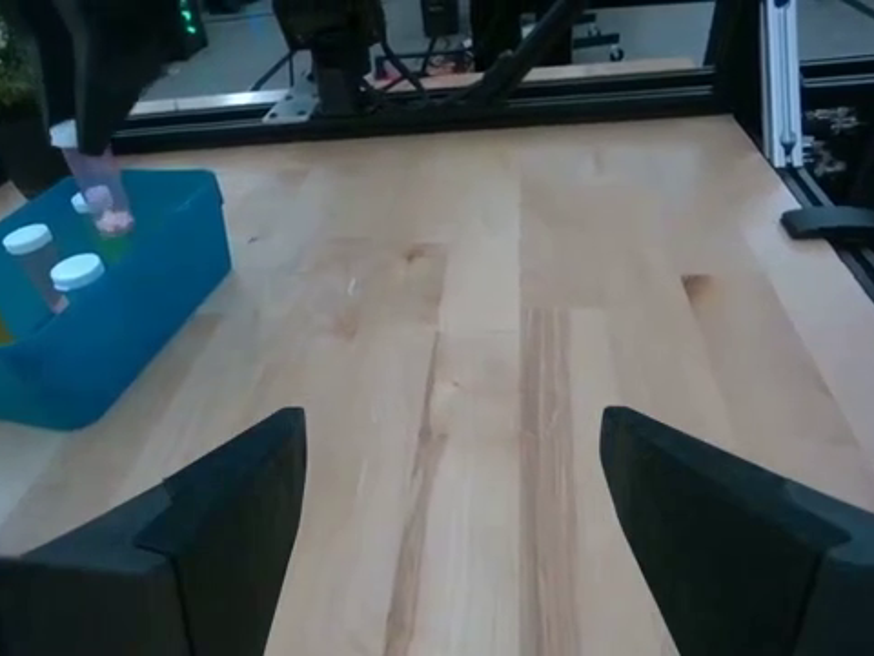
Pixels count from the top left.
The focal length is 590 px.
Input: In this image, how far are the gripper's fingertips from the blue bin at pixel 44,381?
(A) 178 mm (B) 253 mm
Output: B
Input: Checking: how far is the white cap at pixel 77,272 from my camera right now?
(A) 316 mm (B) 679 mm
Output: A
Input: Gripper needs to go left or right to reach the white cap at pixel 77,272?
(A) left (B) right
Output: A
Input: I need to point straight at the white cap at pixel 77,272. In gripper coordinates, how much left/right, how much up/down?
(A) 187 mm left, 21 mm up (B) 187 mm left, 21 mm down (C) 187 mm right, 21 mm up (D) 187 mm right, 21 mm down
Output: B
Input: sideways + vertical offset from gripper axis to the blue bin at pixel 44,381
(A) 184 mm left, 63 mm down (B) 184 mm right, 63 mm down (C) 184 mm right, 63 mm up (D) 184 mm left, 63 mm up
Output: A
